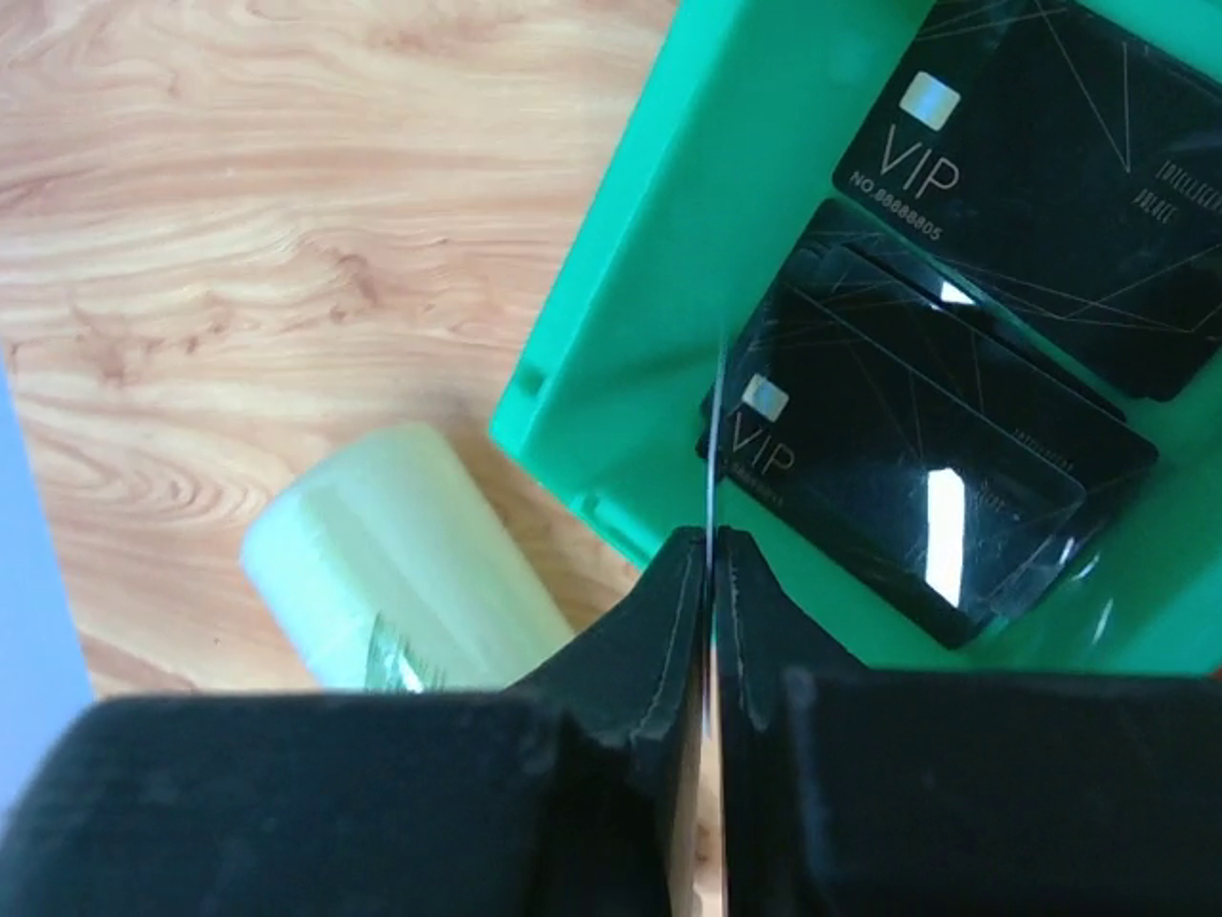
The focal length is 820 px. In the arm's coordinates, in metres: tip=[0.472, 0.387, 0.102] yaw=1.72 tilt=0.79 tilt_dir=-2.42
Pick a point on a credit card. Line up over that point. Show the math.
Credit card: pixel (1114, 199)
Going straight down, the gripper lands at: (825, 465)
Offset right in the image ≈ 0.061 m
Offset up in the image ≈ 0.063 m
Image right, in the arm's axes = (cos(yaw), sin(yaw)) = (cos(1.72), sin(1.72)) = (-0.149, 0.989)
Image up, in the arm's axes = (-sin(yaw), cos(yaw)) = (-0.989, -0.149)
Move = offset right × image right + offset up × image up = 0.061 × (-0.149, 0.989) + 0.063 × (-0.989, -0.149) = (-0.071, 0.051) m
Goal = tip + move = (0.472, 0.387) + (-0.071, 0.051) = (0.401, 0.438) m
Length of the move = √((-0.071)² + 0.051²) = 0.087 m
Lined up before moving (within 0.02 m)? 0.087 ≥ 0.02, so no
